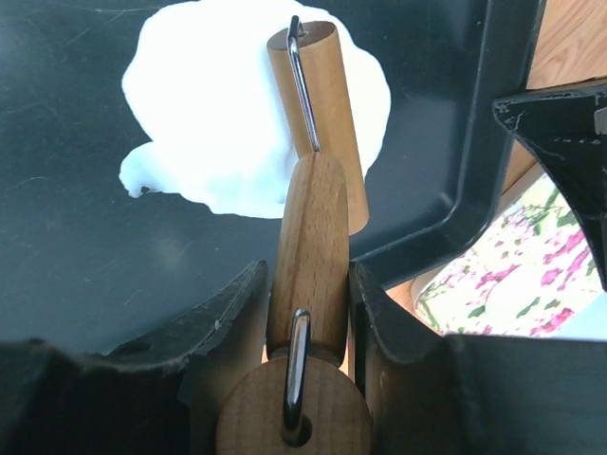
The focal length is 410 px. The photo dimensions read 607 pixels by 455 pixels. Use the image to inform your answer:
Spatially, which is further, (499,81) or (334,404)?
(499,81)

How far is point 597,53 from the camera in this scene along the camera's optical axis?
0.891ft

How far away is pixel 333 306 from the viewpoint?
119 mm

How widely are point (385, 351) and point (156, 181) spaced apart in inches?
6.12

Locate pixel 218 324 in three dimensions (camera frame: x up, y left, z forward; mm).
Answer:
(-21, 19, 90)

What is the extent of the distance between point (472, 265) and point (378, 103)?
0.196 meters

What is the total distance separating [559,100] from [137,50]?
0.193 metres

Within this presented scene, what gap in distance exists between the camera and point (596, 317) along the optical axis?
49.7 cm

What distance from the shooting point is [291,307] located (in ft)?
0.378

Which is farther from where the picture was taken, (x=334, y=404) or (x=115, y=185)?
(x=115, y=185)

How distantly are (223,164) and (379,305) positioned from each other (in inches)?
5.07

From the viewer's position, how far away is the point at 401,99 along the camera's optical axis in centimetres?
22.5

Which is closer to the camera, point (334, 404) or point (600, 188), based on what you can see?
point (334, 404)

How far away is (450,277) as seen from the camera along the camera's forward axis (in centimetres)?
34.3

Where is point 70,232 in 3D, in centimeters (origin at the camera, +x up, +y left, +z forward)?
(-0.2, 10.7, 19.0)

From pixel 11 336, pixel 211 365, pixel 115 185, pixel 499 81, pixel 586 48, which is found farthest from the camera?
pixel 586 48

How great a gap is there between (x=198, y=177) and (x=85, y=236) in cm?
5.9

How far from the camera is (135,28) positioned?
0.511 ft

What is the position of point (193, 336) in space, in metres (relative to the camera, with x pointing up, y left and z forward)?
(-0.022, 0.022, 0.084)

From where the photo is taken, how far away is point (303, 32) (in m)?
0.167

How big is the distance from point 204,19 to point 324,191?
0.281 feet

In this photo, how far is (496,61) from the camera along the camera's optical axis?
22.5 centimetres

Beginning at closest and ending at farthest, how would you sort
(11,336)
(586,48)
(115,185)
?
(115,185)
(11,336)
(586,48)
